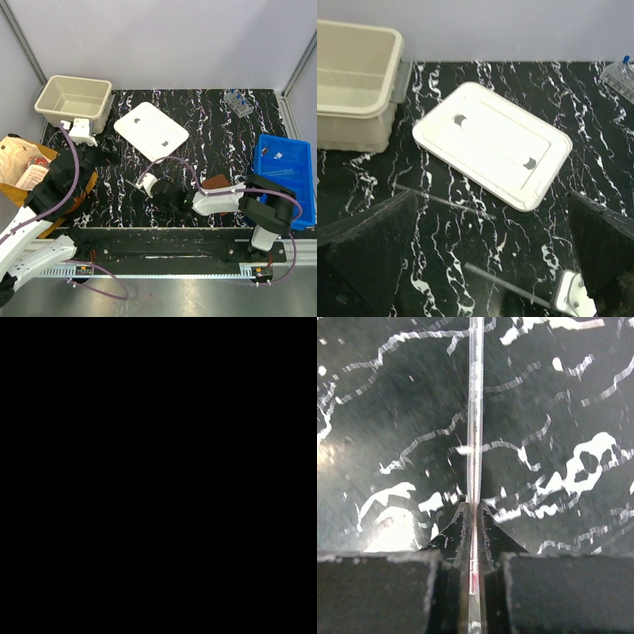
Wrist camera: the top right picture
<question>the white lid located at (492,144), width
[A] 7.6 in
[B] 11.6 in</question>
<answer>B</answer>
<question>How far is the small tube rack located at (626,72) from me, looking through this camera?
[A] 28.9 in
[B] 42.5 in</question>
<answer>A</answer>
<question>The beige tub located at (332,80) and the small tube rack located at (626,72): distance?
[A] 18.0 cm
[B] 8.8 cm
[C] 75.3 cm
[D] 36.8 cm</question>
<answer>C</answer>
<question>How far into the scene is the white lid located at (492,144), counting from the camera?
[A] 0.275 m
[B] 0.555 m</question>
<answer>B</answer>
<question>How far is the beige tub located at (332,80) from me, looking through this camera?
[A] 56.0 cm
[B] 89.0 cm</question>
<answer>A</answer>
